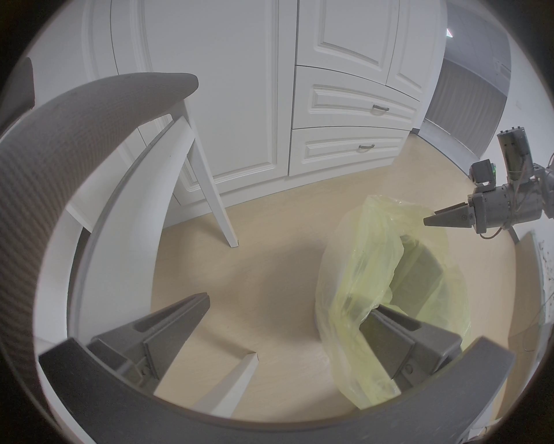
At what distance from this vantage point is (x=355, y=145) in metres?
0.55

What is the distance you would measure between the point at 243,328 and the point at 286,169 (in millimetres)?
521

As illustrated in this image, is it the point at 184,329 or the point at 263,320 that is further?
the point at 263,320

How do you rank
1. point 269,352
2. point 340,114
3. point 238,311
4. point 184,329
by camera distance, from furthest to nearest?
point 340,114, point 238,311, point 269,352, point 184,329

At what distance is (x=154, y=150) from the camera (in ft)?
0.32

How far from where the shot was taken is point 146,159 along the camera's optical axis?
0.09m

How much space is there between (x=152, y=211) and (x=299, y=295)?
15.60 inches

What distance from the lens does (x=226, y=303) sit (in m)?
0.37

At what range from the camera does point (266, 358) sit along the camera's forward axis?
0.940 ft

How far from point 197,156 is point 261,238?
329 millimetres

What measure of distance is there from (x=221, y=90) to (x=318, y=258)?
52.4 cm

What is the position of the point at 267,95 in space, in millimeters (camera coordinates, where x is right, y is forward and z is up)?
(-23, 309, 320)

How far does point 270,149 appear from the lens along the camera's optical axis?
44.1 centimetres

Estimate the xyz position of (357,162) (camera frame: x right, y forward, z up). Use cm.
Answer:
(40.1, 66.1, 29.9)

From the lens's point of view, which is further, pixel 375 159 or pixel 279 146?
pixel 375 159

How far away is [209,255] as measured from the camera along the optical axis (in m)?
0.45

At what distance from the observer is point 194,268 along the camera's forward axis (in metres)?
0.42

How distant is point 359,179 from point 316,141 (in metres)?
0.36

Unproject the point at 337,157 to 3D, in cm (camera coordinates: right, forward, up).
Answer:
(25.3, 56.9, 27.2)

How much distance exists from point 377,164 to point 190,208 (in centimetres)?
98.9

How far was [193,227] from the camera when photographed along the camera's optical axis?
1.685ft

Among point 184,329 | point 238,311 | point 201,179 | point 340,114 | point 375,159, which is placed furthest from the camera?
point 375,159

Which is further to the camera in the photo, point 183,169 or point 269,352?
point 183,169
